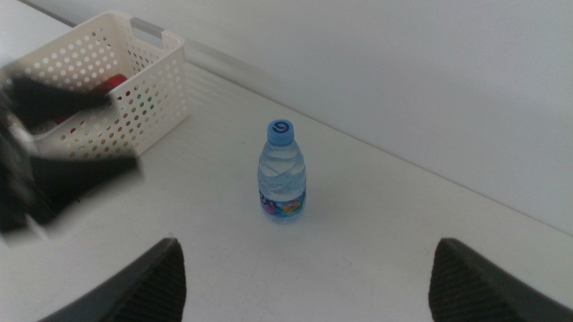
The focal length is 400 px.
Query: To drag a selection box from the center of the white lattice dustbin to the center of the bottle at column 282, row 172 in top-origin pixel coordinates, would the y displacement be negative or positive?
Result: positive
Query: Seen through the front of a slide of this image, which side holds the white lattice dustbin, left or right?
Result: left
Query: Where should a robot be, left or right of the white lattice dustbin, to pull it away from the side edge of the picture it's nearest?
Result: right
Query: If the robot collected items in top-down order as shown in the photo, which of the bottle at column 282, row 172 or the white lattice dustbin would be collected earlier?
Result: the white lattice dustbin
